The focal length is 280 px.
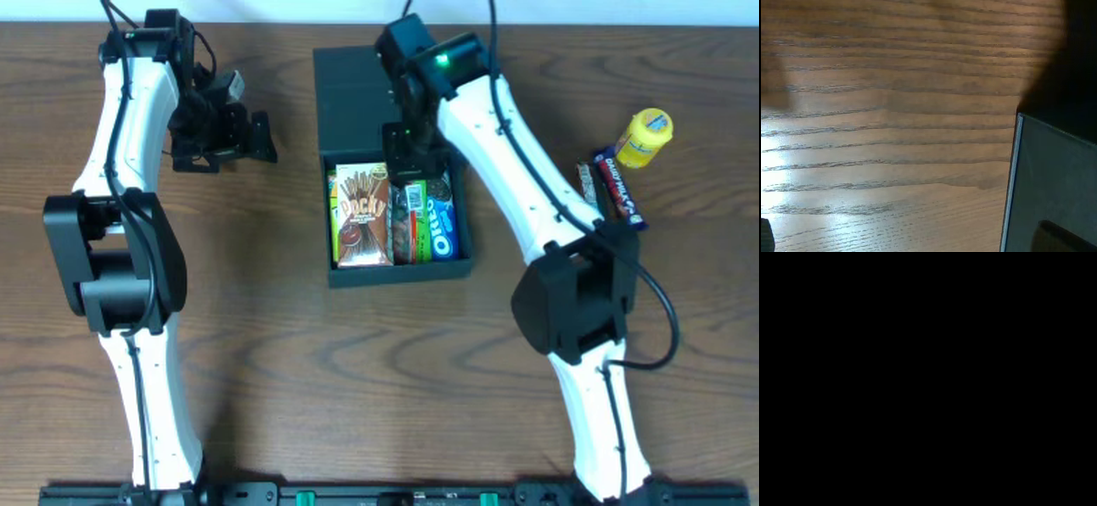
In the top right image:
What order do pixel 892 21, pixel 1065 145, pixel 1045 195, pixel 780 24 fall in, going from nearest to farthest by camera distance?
1. pixel 780 24
2. pixel 892 21
3. pixel 1065 145
4. pixel 1045 195

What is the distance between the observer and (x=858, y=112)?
0.14m

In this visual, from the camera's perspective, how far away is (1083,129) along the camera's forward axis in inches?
6.37

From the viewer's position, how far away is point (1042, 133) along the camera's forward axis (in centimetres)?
17.7

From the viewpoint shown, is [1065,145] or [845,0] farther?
[1065,145]

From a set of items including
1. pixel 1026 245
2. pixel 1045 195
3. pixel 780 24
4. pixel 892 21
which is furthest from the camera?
pixel 1026 245

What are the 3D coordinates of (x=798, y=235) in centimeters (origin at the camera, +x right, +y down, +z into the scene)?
(-7.8, 6.6, 15.5)

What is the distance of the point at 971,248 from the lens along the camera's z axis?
8.91 inches

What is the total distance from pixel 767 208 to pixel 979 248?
16.9 centimetres

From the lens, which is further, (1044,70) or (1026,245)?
(1026,245)

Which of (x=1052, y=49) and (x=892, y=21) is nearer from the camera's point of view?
(x=892, y=21)

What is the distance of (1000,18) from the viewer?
0.16m

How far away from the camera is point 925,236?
19.9 centimetres

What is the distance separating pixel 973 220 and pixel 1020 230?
0.04m

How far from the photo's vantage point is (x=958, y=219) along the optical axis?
0.21 meters

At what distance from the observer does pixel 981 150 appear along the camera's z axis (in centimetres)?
19.0

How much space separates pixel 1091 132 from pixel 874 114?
0.12m

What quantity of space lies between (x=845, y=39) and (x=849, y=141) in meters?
0.05

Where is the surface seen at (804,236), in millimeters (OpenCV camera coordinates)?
(-75, 67, 157)

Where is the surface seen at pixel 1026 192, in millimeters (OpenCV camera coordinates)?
(68, 47, 200)

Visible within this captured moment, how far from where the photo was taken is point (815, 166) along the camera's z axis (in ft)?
0.47

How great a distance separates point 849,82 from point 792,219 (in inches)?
3.39

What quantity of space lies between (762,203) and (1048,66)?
19.1cm
